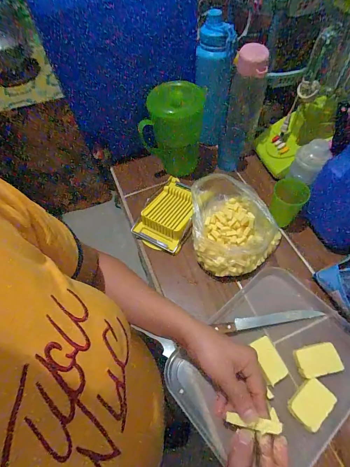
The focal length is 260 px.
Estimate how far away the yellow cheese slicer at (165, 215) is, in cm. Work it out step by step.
Opposite edges: (187, 186), (150, 247)
True size ≈ 16.6 cm
Size in the image = √((187 - 150)² + (247 - 186)²) = 71 px
Depth = focal length · true size / size in the image = 260 · 16.6 / 71 = 60.8 cm
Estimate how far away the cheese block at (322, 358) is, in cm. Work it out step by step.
Opposite edges: (296, 366), (338, 355)
True size ≈ 7.3 cm
Size in the image = √((338 - 296)² + (366 - 355)²) = 43 px
Depth = focal length · true size / size in the image = 260 · 7.3 / 43 = 44.1 cm
